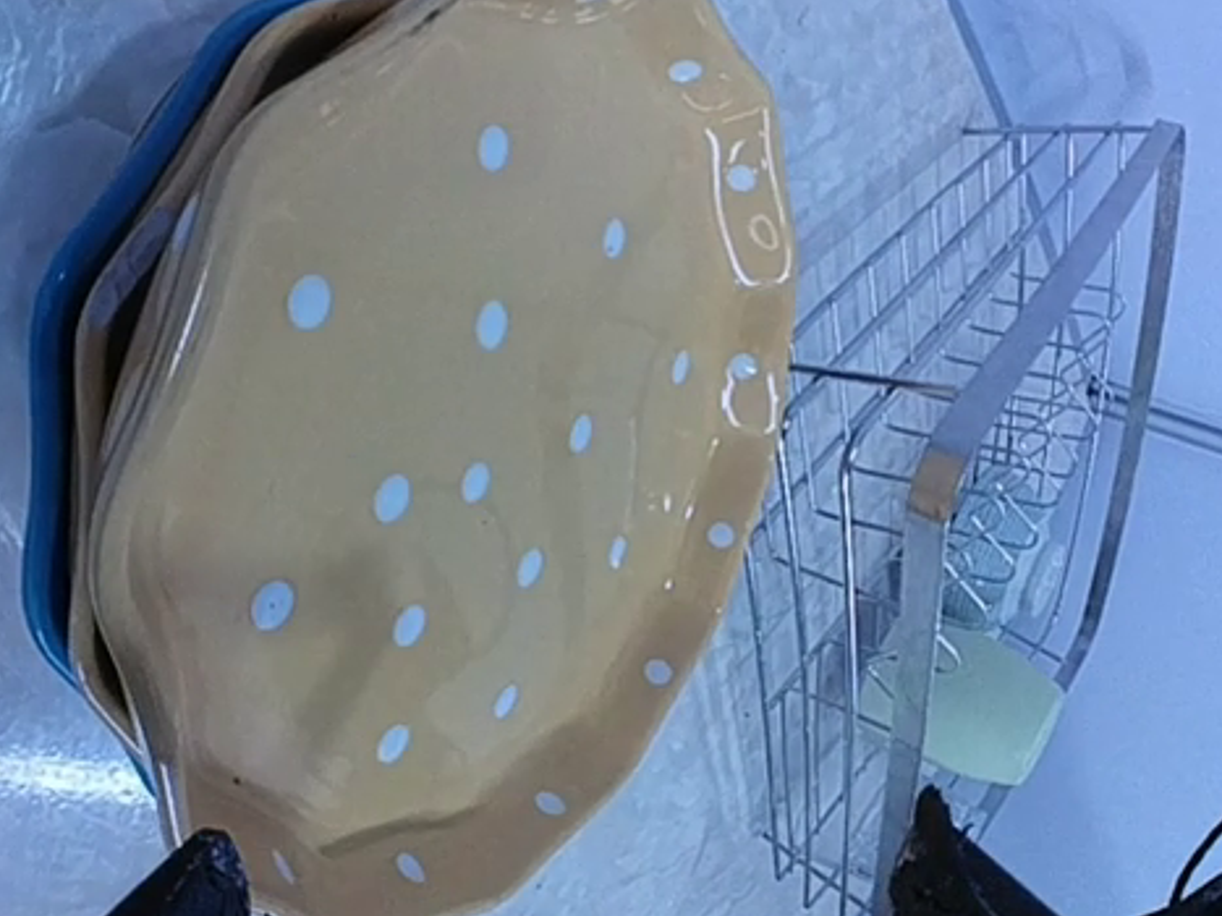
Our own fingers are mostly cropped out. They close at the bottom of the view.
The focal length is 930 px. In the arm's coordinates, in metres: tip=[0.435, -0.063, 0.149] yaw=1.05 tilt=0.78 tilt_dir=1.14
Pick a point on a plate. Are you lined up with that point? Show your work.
Plate: at (435, 480)
Going straight down, the gripper lands at: (282, 644)
Error right in the image ≈ 0.036 m
Error up in the image ≈ 0.014 m
Image right, in the arm's axes = (cos(yaw), sin(yaw)) = (cos(1.05), sin(1.05)) = (0.498, 0.867)
Image up, in the arm's axes = (-sin(yaw), cos(yaw)) = (-0.867, 0.498)
Move = error right × image right + error up × image up = 0.036 × (0.498, 0.867) + 0.014 × (-0.867, 0.498) = (0.006, 0.038) m
Target = tip + move = (0.435, -0.063) + (0.006, 0.038) = (0.441, -0.025) m
Length of the move = √(0.006² + 0.038²) = 0.038 m
Lined up (within 0.02 m)? 0.038 ≥ 0.02, so no
